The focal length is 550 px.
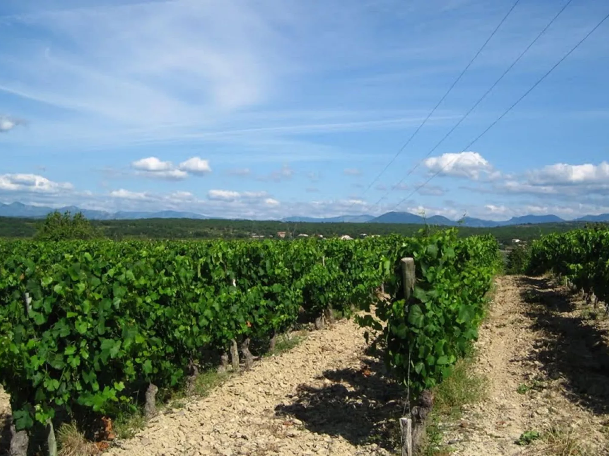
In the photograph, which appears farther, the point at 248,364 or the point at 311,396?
the point at 248,364

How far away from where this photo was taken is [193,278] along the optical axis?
8.75 m

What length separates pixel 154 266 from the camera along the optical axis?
26.0 feet

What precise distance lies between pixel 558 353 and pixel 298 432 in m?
5.26

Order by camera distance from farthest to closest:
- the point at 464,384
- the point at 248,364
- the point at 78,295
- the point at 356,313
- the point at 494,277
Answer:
the point at 494,277
the point at 356,313
the point at 248,364
the point at 464,384
the point at 78,295

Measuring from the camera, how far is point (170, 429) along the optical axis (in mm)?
6365

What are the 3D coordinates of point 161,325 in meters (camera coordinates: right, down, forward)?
(-1.89, 1.30, 7.38)

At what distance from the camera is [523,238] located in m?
50.2

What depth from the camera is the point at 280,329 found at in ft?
36.2

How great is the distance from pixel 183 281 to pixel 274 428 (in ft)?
8.72

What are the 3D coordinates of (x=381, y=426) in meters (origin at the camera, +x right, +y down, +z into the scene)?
(0.85, 2.19, 6.07)

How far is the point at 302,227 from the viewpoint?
75.7m

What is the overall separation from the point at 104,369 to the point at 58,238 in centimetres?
3667

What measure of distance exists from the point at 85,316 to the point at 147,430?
1680 millimetres

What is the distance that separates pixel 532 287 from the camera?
912 inches

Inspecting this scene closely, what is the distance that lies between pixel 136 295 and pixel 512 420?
4535 mm

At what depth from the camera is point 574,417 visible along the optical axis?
609cm

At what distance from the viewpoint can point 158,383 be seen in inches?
297

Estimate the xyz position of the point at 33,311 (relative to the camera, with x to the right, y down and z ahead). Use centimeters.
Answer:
(-265, 82, 546)

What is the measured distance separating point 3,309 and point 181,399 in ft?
10.8

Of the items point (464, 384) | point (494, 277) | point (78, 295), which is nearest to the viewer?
point (78, 295)

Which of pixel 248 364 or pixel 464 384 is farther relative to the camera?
pixel 248 364
